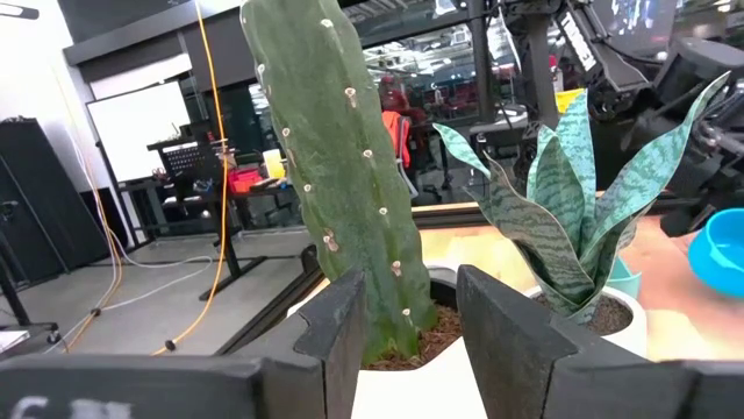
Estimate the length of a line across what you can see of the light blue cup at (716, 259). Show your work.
Physical span ~ 8.6 cm
Endpoints: (716, 213), (716, 290)
Span in the image = 290 - 213 = 77 px
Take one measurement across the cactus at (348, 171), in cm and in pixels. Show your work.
Physical span ~ 5.6 cm
Endpoints: (296, 189), (394, 157)
Span in the image = sqrt((394 - 296)**2 + (189 - 157)**2) = 103 px
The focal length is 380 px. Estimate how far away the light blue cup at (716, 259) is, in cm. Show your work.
Distance = focal length * physical span / span in the image = 380 * 8.6 / 77 = 42.4 cm
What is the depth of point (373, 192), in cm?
20.0
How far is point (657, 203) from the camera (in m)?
0.65
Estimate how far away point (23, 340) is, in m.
2.29
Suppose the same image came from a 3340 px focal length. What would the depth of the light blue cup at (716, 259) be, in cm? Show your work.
Distance = focal length * physical span / span in the image = 3340 * 8.6 / 77 = 373.0 cm
